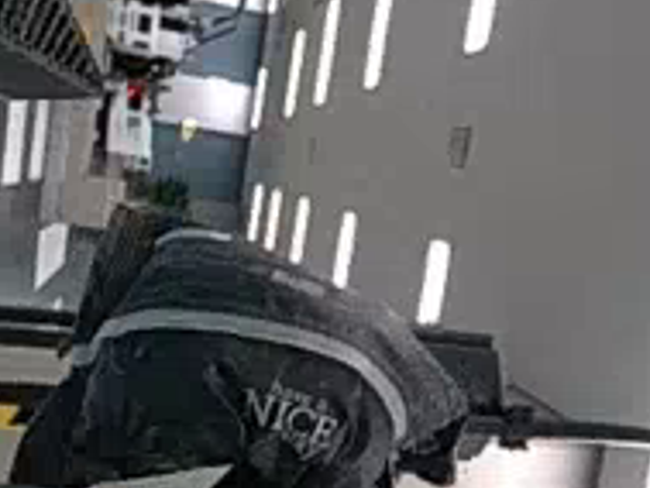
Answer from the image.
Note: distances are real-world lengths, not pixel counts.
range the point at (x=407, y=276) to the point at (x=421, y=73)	1.44 metres.
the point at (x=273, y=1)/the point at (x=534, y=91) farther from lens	The point at (x=273, y=1).
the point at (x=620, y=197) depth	2.80 metres.
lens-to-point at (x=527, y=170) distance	3.55 metres.
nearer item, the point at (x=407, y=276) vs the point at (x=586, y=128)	The point at (x=586, y=128).
